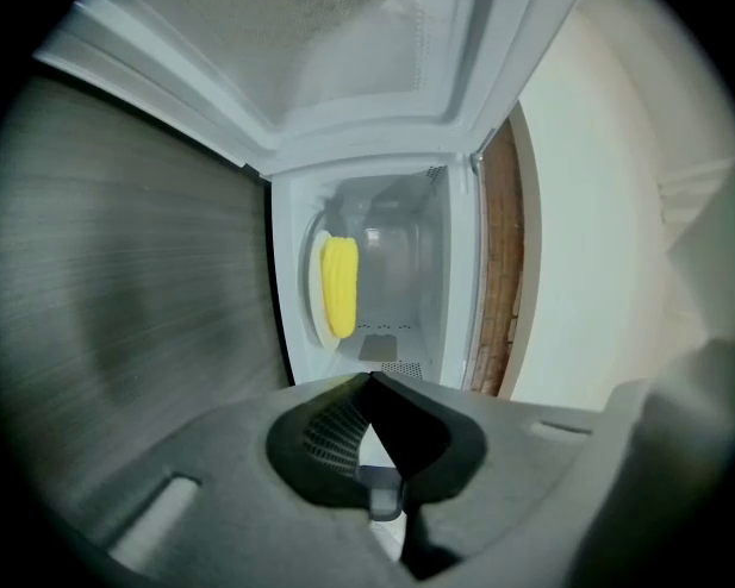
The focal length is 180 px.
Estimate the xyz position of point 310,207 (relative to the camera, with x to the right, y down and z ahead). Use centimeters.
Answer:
(-7.8, -11.7, 22.4)

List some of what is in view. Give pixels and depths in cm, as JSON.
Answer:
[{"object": "corn", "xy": [340, 286], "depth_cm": 24.4}]

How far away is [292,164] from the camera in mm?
158

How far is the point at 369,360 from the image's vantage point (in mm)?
314

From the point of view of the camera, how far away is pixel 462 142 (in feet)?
0.393

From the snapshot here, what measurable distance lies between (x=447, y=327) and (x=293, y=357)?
0.657ft

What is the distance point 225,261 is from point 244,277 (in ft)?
0.100

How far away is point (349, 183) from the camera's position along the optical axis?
0.854 feet

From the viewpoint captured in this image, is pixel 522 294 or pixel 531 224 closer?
pixel 531 224

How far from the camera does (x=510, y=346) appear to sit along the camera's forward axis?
25.94 inches

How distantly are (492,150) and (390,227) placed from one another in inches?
23.59

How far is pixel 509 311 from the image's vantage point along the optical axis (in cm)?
62.9

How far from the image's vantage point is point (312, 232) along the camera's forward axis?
0.729 feet

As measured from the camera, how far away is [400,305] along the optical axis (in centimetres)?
46.0

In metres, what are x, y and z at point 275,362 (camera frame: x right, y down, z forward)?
(-0.125, 0.094, 0.223)

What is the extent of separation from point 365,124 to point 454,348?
0.243 metres

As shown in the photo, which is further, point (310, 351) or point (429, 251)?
point (429, 251)

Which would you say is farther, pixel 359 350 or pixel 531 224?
pixel 531 224
